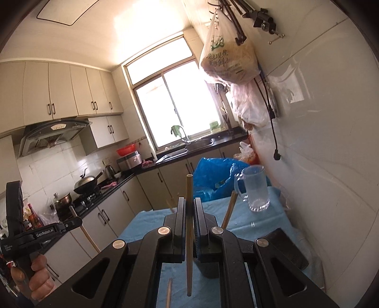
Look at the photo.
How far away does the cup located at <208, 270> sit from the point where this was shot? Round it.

I'd estimate 11 in.

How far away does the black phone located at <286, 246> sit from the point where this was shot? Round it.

I'd estimate 10 in.

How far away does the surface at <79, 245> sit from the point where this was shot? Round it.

I'd estimate 31 in.

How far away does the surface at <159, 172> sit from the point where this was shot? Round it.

I'd estimate 68 in.

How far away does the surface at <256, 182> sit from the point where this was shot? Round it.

I'd estimate 17 in.

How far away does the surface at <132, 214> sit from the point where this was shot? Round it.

I'd estimate 61 in.

